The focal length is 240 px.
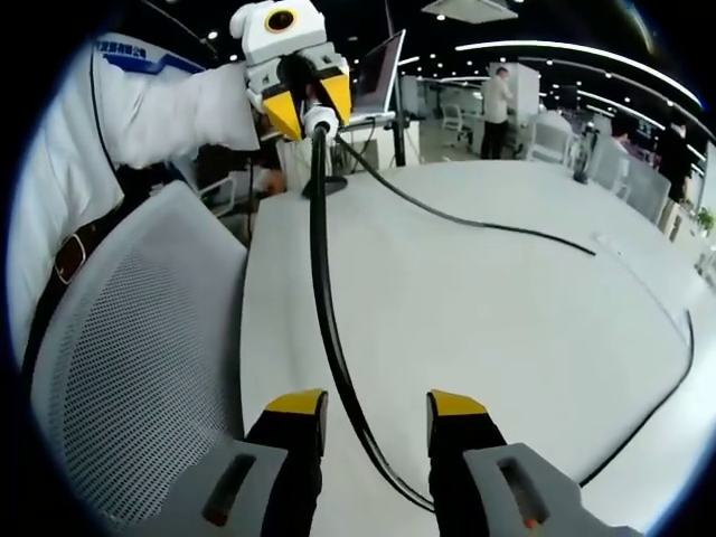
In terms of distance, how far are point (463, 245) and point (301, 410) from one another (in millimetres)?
280

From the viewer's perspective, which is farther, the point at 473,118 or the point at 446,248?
the point at 473,118

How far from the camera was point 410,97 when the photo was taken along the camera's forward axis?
4.013m

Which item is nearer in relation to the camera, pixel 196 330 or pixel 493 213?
pixel 196 330

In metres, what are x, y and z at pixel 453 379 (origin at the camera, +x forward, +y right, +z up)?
(0.167, 0.068, -0.080)

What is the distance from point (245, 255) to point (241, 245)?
0.019m

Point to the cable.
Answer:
(332, 348)

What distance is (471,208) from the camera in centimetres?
37.4

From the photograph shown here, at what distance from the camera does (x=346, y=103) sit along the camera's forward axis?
0.128 meters

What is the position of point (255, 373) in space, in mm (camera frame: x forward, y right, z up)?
(185, -100, -85)

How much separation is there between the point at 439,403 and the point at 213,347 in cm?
23.1

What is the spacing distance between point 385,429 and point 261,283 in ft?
0.728

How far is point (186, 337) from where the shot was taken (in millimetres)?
185

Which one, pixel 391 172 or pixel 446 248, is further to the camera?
pixel 391 172

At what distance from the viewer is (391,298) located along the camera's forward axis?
24.0 centimetres

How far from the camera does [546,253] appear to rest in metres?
0.269

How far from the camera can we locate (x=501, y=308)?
21.2cm

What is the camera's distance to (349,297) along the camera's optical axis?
247 millimetres
